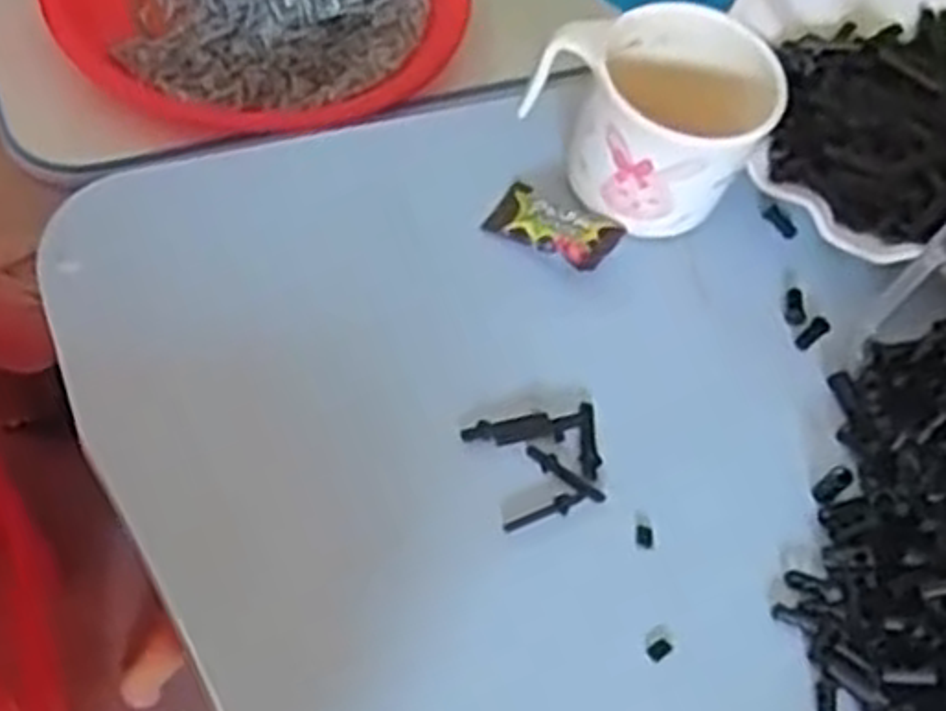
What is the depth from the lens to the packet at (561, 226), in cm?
52.4
